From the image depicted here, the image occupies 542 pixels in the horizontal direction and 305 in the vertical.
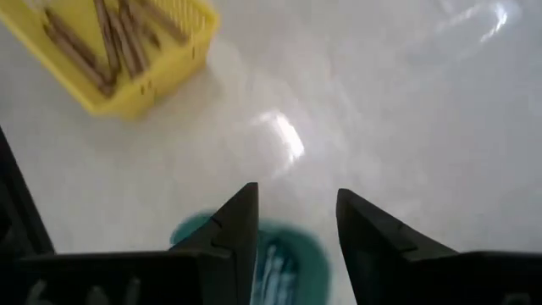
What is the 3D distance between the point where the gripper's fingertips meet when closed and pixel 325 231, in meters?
0.135

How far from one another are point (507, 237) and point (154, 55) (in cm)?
36.9

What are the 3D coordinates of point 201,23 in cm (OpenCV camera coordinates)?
(-6.1, -10.9, 22.6)

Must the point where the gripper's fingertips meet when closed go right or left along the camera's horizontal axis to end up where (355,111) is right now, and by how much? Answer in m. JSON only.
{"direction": "right", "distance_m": 0.068}

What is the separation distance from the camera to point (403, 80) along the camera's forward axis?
287 millimetres

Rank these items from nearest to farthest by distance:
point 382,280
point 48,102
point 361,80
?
point 382,280 → point 48,102 → point 361,80

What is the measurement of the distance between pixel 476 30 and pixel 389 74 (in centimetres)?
14.1

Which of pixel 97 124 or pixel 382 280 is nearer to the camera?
pixel 382 280

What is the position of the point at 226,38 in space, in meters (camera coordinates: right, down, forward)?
(-0.047, -0.113, 0.267)

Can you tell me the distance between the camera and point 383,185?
25.1 centimetres

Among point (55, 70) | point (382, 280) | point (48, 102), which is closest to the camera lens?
point (382, 280)

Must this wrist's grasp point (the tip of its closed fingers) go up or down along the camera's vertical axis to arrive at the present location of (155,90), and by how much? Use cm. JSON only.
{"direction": "up", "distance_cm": 7.0}

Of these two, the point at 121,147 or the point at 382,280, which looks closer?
the point at 382,280

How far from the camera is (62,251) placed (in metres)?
0.197

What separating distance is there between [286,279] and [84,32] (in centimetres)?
27.3

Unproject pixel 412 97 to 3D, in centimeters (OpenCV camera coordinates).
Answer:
(14.4, -5.9, 28.3)

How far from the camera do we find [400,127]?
271mm

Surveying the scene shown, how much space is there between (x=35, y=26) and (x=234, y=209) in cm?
26.0

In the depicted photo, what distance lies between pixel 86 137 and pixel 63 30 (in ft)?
0.314

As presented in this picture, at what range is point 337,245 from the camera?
0.755 feet

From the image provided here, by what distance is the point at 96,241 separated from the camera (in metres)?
0.202

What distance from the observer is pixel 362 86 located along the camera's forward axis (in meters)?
0.276

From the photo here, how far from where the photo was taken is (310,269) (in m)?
0.219

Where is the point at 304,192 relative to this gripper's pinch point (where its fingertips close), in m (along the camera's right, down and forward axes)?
(0.015, 0.015, 0.129)

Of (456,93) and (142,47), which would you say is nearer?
(142,47)

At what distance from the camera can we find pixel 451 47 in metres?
0.311

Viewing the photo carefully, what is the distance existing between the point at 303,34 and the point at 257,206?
0.795 ft
